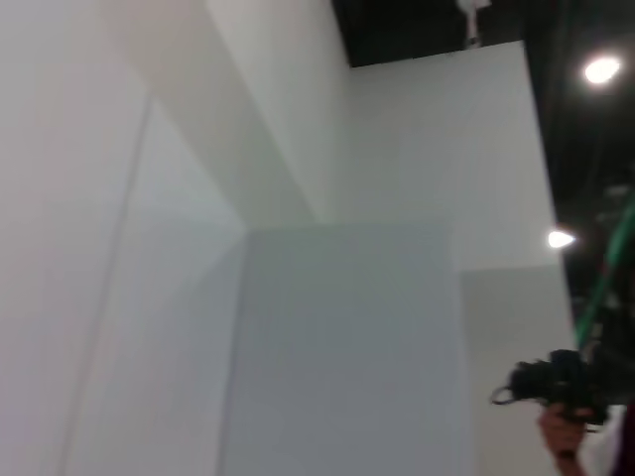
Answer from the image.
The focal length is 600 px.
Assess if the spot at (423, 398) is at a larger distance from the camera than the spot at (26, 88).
Yep.

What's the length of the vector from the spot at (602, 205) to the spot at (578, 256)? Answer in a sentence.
The segment joining the spot at (602, 205) and the spot at (578, 256) has a length of 0.505 meters.

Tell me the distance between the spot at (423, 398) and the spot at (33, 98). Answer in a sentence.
Going straight from the spot at (423, 398) to the spot at (33, 98) covers 0.685 meters.

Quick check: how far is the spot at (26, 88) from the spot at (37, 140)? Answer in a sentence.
The distance of the spot at (26, 88) from the spot at (37, 140) is about 0.049 meters.

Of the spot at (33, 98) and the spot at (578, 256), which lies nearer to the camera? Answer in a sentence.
In this photo, of the spot at (33, 98) and the spot at (578, 256), the one closer to the camera is the spot at (33, 98).

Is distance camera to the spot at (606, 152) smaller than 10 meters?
Yep.

